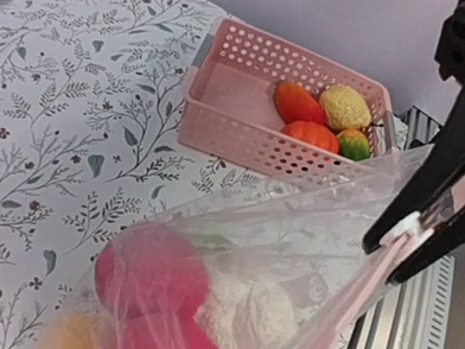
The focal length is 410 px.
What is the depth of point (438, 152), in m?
0.12
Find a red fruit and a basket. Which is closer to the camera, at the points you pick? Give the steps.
Red fruit: pixel (295, 103), depth: about 57.9 cm
Basket: pixel (233, 121), depth: about 45.8 cm
Comparison: 45.8 < 57.9
Closer to the camera: basket
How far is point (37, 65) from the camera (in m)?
0.50
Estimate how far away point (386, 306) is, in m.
0.47
